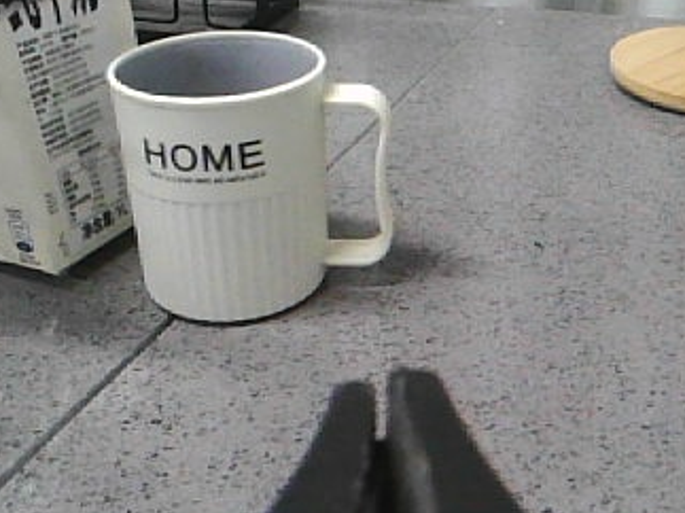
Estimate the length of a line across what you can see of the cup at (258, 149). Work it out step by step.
Physical span ≈ 11.5 cm
Opposite edges: (236, 29), (287, 307)
Apparent span = √((287 − 236)² + (307 − 29)²) = 283 px
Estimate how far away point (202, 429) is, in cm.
35.2
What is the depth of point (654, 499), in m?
0.317
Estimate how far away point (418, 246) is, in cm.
46.2
